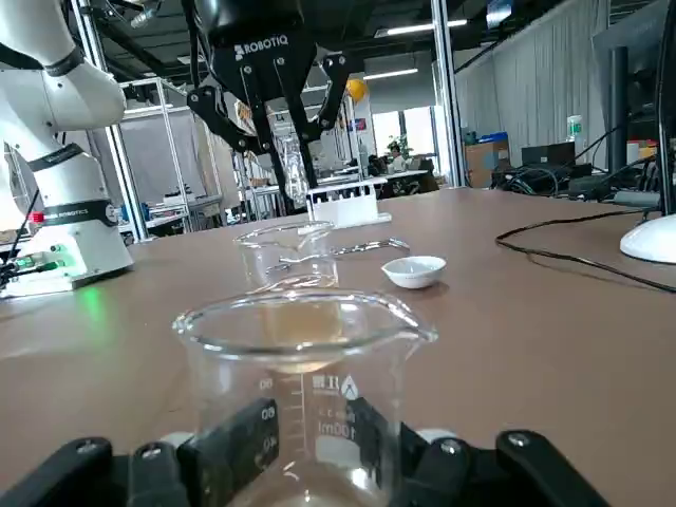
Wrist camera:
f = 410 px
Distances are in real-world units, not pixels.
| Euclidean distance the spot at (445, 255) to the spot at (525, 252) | 104 millimeters. |
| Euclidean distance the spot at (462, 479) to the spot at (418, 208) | 1026 millimeters. |
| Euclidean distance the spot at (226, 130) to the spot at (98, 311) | 372 millimeters. |
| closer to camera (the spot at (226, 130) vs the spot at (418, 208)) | The spot at (226, 130). |
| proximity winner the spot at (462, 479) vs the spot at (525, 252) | The spot at (462, 479). |
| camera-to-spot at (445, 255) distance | 570 millimeters. |
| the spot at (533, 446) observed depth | 95 millimeters. |
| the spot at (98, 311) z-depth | 563 millimeters. |
